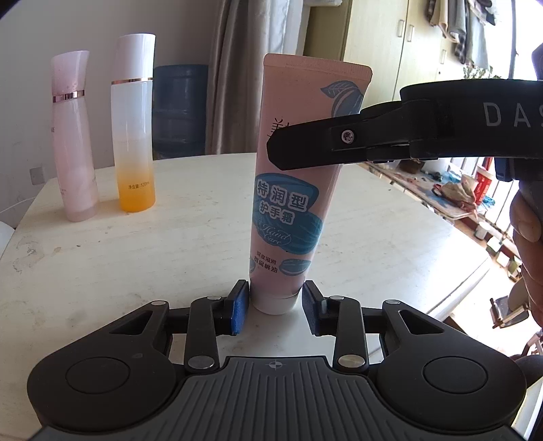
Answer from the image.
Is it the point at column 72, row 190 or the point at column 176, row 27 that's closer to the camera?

point at column 72, row 190

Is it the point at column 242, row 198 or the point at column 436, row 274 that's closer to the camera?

point at column 436, row 274

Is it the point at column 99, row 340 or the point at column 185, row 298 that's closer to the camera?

point at column 99, row 340

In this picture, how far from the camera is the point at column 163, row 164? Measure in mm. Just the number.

359

